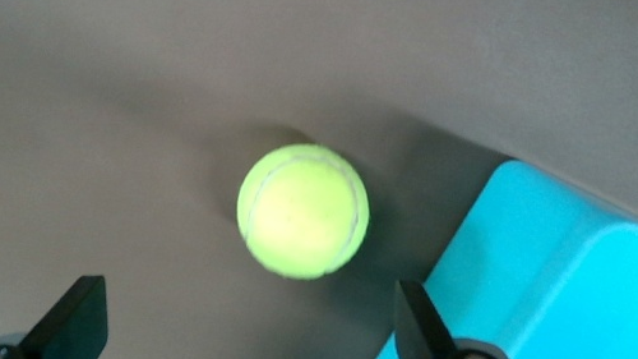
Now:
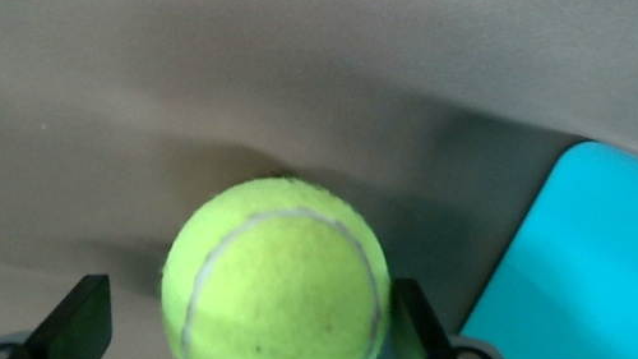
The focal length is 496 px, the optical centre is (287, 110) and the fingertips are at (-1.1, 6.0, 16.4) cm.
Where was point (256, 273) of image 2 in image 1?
[294, 182]
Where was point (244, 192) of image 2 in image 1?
[292, 147]
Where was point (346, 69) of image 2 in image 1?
[360, 90]
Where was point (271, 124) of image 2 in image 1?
[312, 116]
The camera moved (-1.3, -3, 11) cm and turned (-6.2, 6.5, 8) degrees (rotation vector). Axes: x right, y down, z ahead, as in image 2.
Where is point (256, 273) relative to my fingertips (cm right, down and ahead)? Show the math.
Match in image 1: (294, 182)
Lens distortion: small
Without the rotation = (294, 182) rotated by (6.2, -6.5, -8) degrees = (244, 130)
Shift in y = 130 - 273 = -143 px
Pixels from centre = 130 - 110 = 20 px
Depth = (focal length * move down - pixels from centre * move ahead) / shift = (496 * (-3) - 20 * 11) / (-143) = (-1488 - 220) / (-143) = -1708 / (-143) = 11.9 cm
Right of the camera = (x - centre x) * depth / focal length = (256 - 287) * 11.9 / 496 = -0.7 cm
Down from the camera = (y - centre y) * depth / focal length = (273 - 110) * 11.9 / 496 = 3.9 cm
From the fingertips = (right, down, depth) - fingertips = (-0.7, 3.9, 11.9) - (-1.1, 6.0, 16.4) = (0.4, -2.1, -4.5) cm
Is that point where the fingertips would close? no
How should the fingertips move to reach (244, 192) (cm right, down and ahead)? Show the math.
Match in image 1: (292, 147)
Lens distortion: small
Without the rotation = (292, 147) rotated by (6.2, -6.5, -8) degrees = (237, 96)
Shift in y = 96 - 192 = -96 px
Pixels from centre = 96 - 110 = -14 px
Depth = (focal length * move down - pixels from centre * move ahead) / shift = (496 * (-3) - (-14) * 11) / (-96) = (-1488 - (-154)) / (-96) = -1334 / (-96) = 13.9 cm
Right of the camera = (x - centre x) * depth / focal length = (244 - 287) * 13.9 / 496 = -1.2 cm
Down from the camera = (y - centre y) * depth / focal length = (192 - 110) * 13.9 / 496 = 2.3 cm
From the fingertips = (right, down, depth) - fingertips = (-1.2, 2.3, 13.9) - (-1.1, 6.0, 16.4) = (-0.1, -3.7, -2.5) cm
Is that point where the fingertips would close? no
